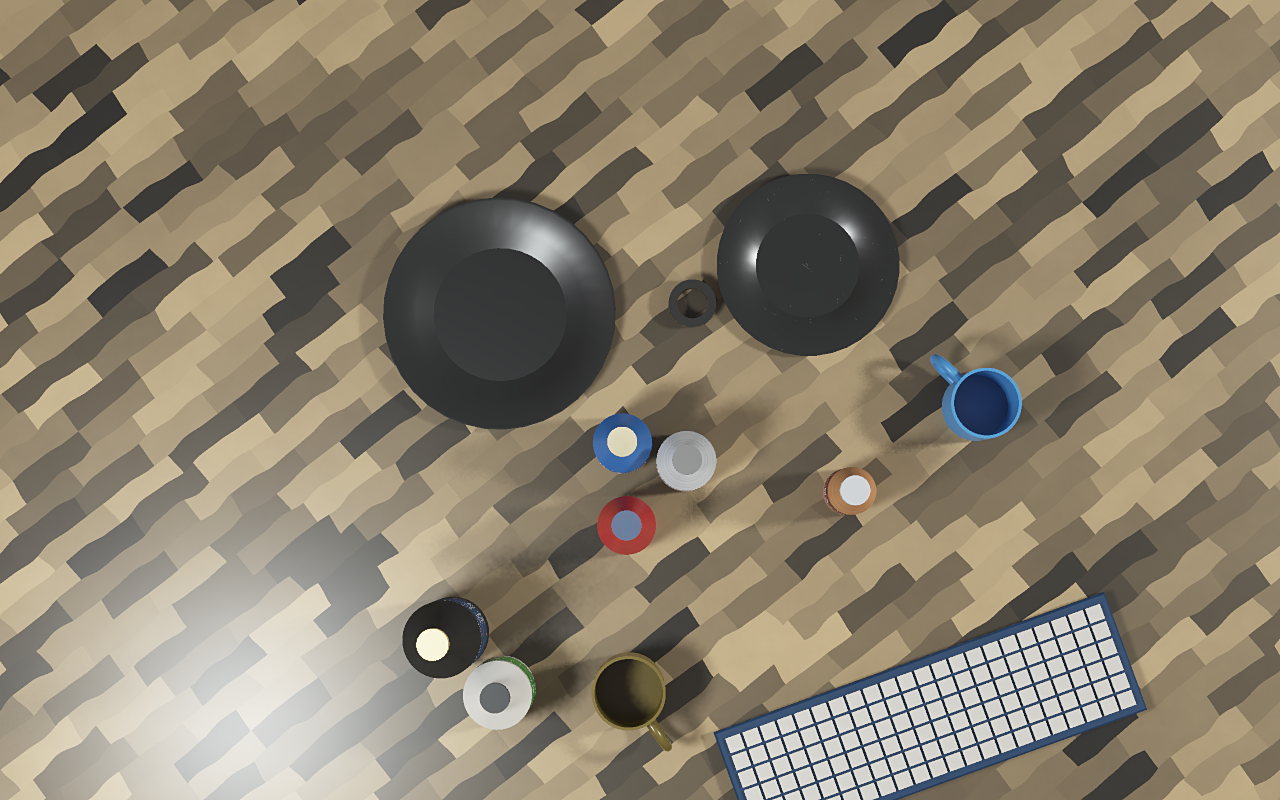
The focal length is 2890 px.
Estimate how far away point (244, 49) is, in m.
3.06
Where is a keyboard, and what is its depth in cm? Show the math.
Pixel: (941, 713)
Edges: (735, 791), (1125, 650)
Apparent span = √((1125 - 735)² + (791 - 650)²) = 415 px
Actual span ≈ 43.3 cm
Distance from the camera = focal length · actual span / apparent span = 2890 · 43.3 / 415 = 301.5 cm
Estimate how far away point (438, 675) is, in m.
2.83
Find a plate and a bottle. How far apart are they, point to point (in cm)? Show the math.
Plate: at (808, 264), depth ≈ 304.3 cm
Bottle: at (686, 461), depth ≈ 290.1 cm
Difference in the image plane ≈ 24.3 cm
Depth difference = 304.3 - 290.1 = 14.2 cm
Straight-line distance = √(difference in the image plane² + depth difference²) = √(24.3² + 14.2²) = 28.1 cm
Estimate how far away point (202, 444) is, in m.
3.04
